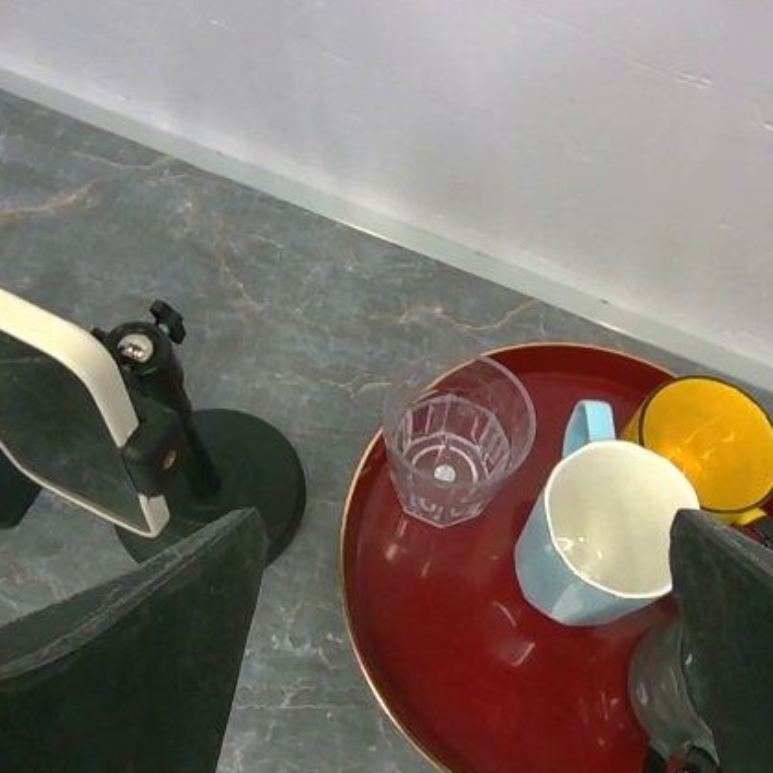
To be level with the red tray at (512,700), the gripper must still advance 7 centimetres.
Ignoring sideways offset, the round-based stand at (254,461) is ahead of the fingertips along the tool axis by 19 centimetres.
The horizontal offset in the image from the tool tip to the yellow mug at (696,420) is 14 centimetres to the right.
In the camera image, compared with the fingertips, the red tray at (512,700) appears lower.
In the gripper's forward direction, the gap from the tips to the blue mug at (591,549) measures 15 centimetres.
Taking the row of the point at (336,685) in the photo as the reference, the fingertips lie above it.
